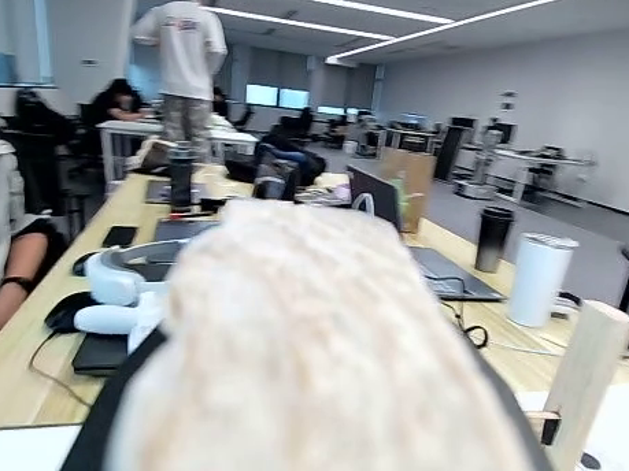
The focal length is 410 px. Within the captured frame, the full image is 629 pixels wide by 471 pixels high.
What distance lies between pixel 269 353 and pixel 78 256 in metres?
0.975

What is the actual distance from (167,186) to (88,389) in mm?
1237

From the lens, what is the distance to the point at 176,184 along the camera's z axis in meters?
1.296

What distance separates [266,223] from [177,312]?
2.8cm

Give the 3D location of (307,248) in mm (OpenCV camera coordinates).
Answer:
(-1, 3, 81)

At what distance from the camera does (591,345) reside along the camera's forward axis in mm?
330

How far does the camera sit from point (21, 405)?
457 millimetres

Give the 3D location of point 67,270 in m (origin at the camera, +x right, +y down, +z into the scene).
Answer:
(-0.488, 0.070, 0.813)

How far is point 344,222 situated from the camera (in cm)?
9.5

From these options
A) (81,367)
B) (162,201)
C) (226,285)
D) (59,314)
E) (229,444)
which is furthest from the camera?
(162,201)

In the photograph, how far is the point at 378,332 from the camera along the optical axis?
65 mm

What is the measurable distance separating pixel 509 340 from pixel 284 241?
0.805m

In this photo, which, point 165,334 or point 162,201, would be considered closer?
point 165,334

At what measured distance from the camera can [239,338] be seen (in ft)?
0.203

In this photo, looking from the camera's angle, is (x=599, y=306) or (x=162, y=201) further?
(x=162, y=201)

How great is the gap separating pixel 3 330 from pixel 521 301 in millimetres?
898

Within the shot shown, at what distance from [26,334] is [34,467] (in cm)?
27.3

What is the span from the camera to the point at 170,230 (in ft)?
3.651

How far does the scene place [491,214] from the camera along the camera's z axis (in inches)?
43.17

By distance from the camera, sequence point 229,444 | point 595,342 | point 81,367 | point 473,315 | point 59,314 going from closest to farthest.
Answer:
point 229,444 → point 595,342 → point 81,367 → point 59,314 → point 473,315

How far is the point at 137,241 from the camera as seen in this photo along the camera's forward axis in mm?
1024

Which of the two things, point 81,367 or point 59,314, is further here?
point 59,314

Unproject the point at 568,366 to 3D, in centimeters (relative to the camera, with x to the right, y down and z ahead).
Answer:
(21.0, 10.9, 34.5)
